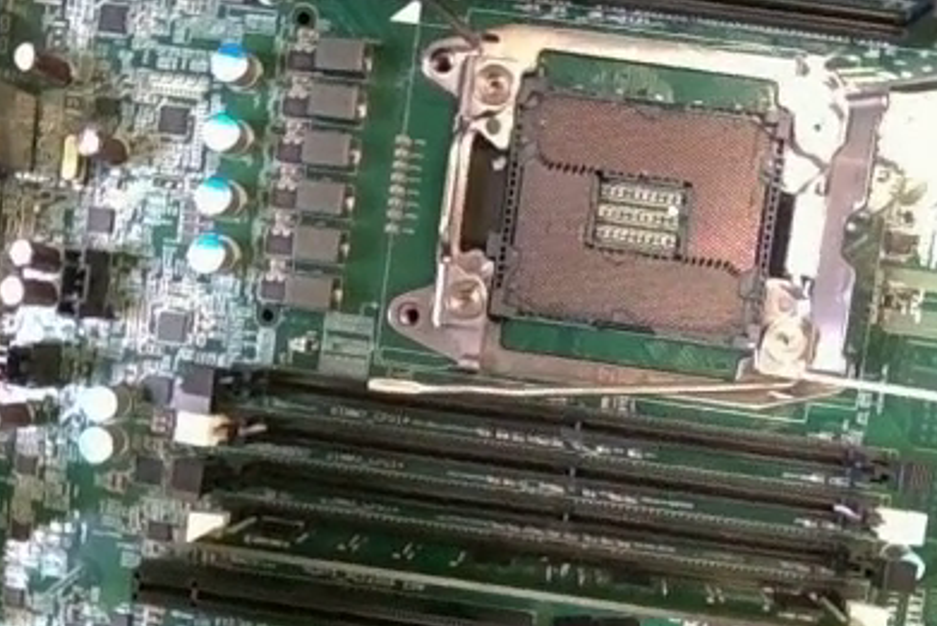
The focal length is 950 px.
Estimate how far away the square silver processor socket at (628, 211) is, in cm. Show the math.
Real span ≈ 8.2 cm
Endpoints: (446, 193), (825, 232)
Span in the image = sqrt((825 - 446)^2 + (232 - 193)^2) = 381 px
Depth = focal length * real span / span in the image = 950 * 8.2 / 381 = 20.4 cm
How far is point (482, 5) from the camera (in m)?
0.207
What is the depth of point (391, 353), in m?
0.212
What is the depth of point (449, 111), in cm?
20.8
